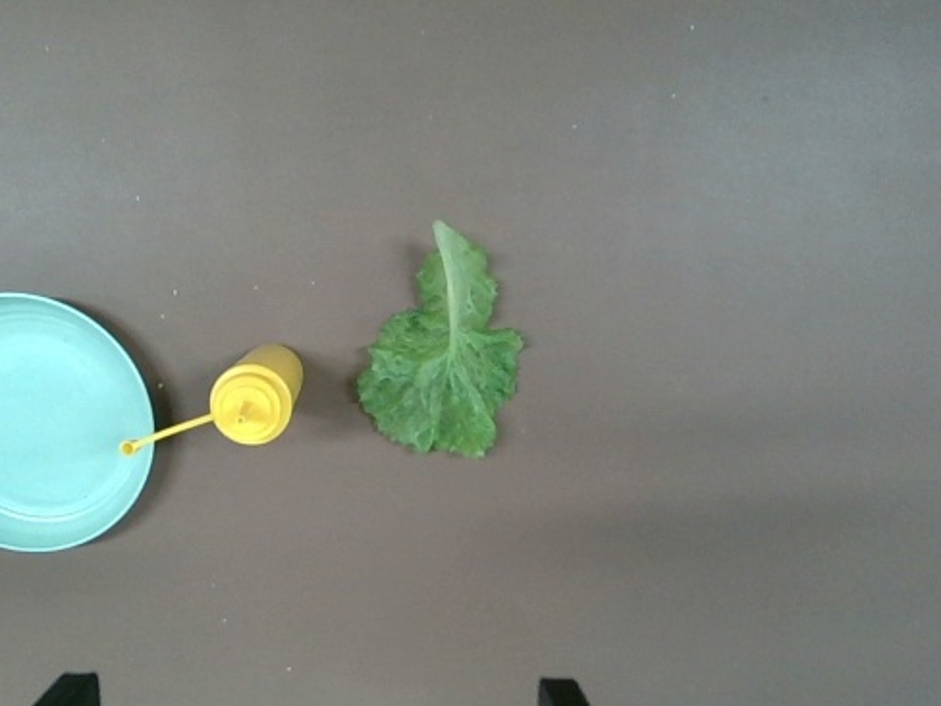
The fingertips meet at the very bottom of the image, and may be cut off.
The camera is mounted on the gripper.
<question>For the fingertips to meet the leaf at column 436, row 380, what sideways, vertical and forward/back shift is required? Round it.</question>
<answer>6 cm right / 5 cm up / 39 cm forward.</answer>
